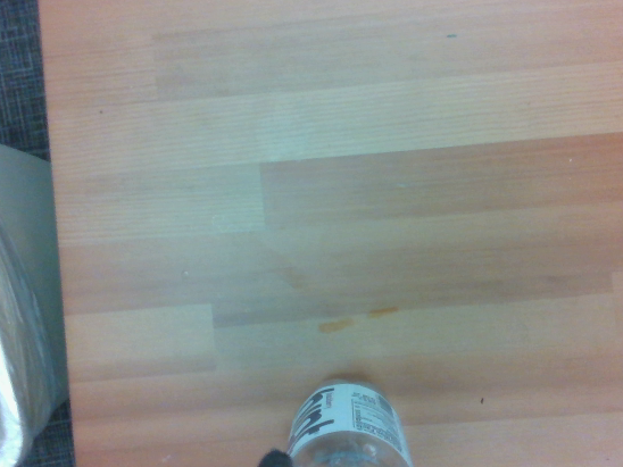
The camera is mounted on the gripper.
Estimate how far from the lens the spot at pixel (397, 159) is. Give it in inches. roughly 17.2 in
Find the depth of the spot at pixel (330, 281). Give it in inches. roughly 17.3 in
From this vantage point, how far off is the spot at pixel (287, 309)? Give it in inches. roughly 17.4 in
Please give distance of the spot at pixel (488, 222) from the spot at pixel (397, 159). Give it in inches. roughly 2.8 in
